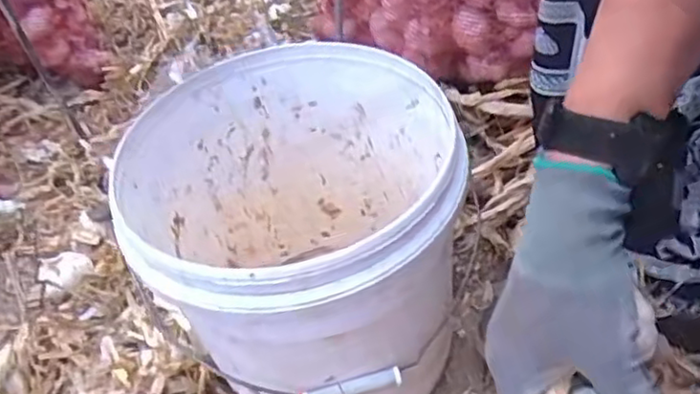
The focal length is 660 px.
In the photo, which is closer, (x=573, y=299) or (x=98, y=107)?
(x=573, y=299)

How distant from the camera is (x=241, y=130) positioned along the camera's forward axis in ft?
2.054

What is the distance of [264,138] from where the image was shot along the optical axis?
0.644 m

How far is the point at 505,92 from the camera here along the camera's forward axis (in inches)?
27.79

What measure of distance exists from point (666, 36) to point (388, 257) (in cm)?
20.8

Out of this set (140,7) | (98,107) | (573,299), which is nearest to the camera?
(573,299)

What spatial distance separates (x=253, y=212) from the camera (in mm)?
690

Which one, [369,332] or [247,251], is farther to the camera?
[247,251]

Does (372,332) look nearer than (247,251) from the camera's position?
Yes

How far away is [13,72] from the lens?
1.084 metres

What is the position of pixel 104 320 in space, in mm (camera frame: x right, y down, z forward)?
(-255, 129, 717)

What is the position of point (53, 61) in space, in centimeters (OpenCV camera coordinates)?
(-42.6, -19.5, 99.7)

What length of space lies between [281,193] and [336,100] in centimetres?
12.4

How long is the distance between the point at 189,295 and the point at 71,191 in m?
0.517

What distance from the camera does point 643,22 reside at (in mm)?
306

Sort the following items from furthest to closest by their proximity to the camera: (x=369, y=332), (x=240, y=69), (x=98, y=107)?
(x=98, y=107), (x=240, y=69), (x=369, y=332)

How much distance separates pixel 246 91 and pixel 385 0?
207 millimetres

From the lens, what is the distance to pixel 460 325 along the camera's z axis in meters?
0.669

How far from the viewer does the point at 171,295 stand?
0.447 meters

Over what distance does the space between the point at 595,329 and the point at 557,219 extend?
57 mm

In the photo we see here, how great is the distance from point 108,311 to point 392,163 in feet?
1.084

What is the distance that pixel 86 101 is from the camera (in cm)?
98.9

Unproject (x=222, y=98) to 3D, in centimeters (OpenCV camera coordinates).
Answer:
(-11.2, -8.6, 59.7)
